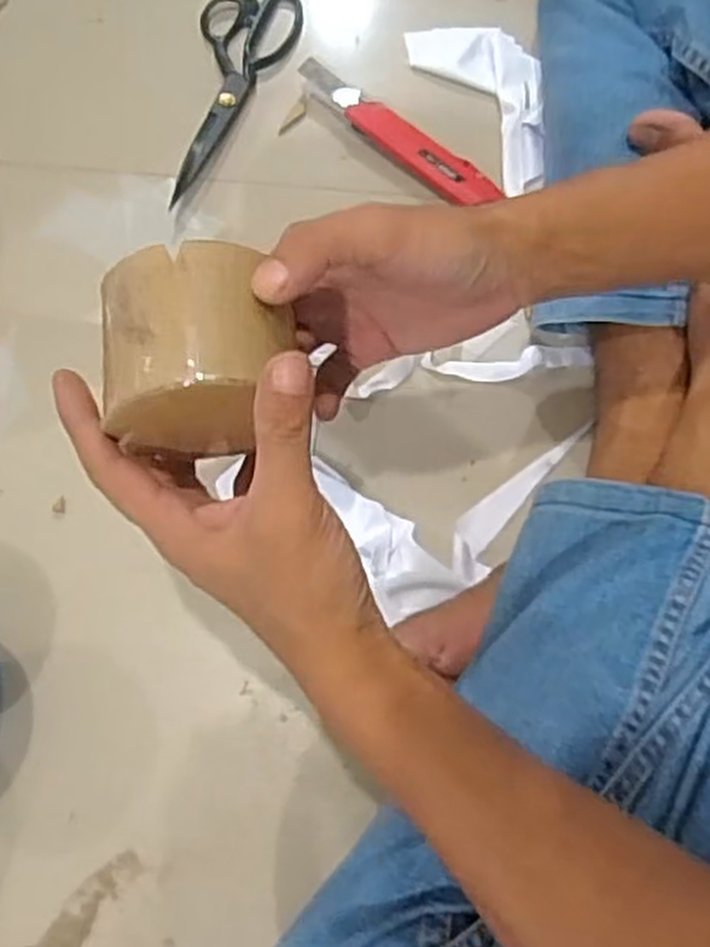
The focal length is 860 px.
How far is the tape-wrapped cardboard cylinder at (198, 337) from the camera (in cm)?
37.4
